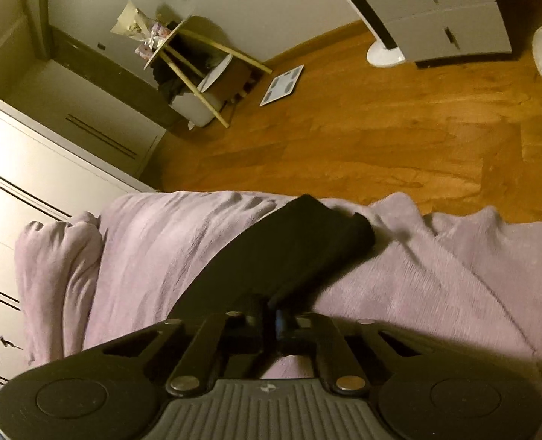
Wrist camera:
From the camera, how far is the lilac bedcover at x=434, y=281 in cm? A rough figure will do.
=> Somewhere near 11 cm.
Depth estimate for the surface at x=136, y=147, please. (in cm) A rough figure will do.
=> It's about 335 cm away.
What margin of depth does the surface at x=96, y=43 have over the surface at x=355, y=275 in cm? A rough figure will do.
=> Looks like 187 cm.
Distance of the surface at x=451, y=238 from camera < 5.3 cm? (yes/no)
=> no
